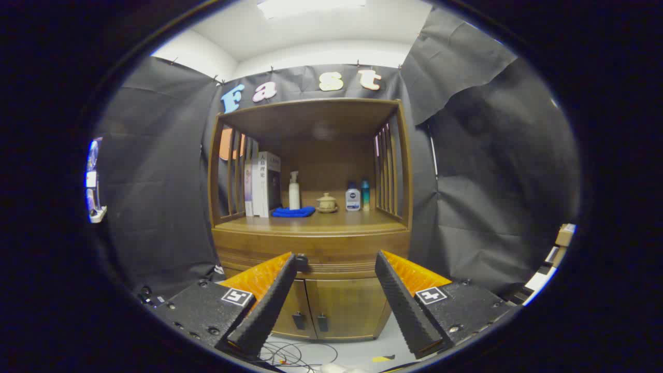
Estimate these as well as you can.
The distance from the camera to pixel [356, 233] is 38.4 cm.
The estimated depth of pixel [415, 116] from the camera is 97.4 cm.
Measured in 3D, the distance from the blue cloth @ [294, 213] to the countertop @ [316, 221] is 12.3 cm.
The camera is separated from the blue cloth @ [294, 213] by 58.6 cm.
Subtracting the depth of the countertop @ [316, 221] from that of the white pump bottle @ [294, 190] gives 17.9 cm.
In camera coordinates, the small lidded pot @ [327, 203] has a depth of 65.4 cm.
Between pixel [385, 160] and pixel [293, 151], the object deeper in the scene is pixel [293, 151].
